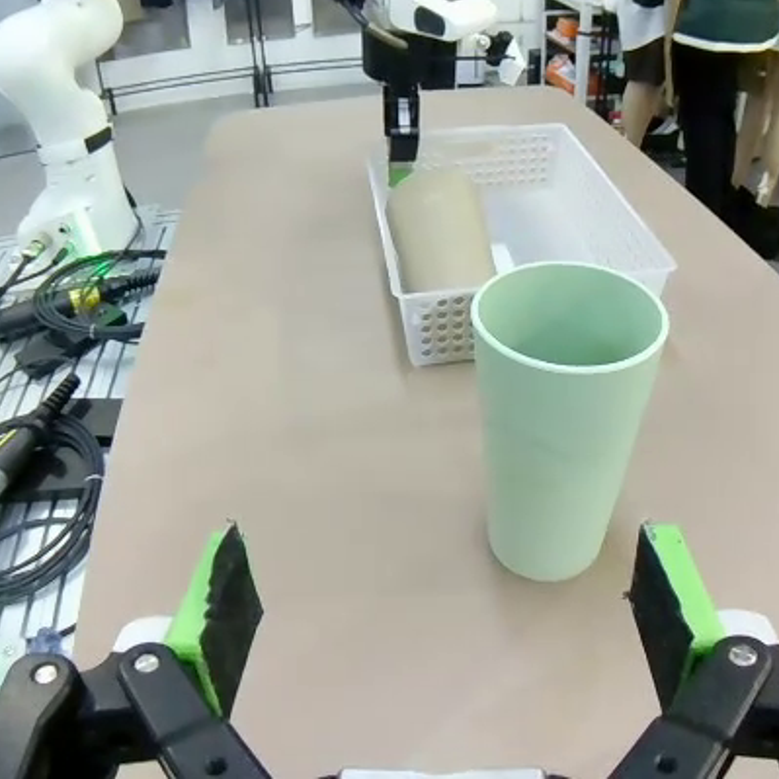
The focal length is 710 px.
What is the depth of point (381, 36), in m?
0.574
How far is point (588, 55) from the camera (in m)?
2.860
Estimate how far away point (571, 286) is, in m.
0.339
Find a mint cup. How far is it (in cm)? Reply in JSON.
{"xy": [565, 416], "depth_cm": 28.9}
